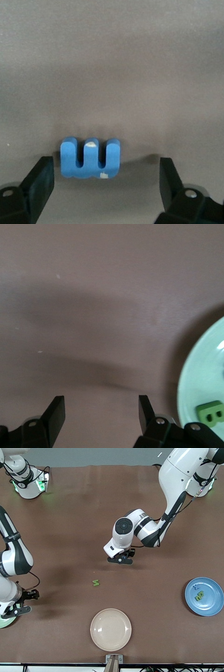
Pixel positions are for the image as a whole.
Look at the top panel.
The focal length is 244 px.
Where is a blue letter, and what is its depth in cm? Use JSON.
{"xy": [89, 158], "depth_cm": 14.5}
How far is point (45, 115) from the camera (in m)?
0.149
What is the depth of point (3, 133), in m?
0.150
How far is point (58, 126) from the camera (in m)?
0.150
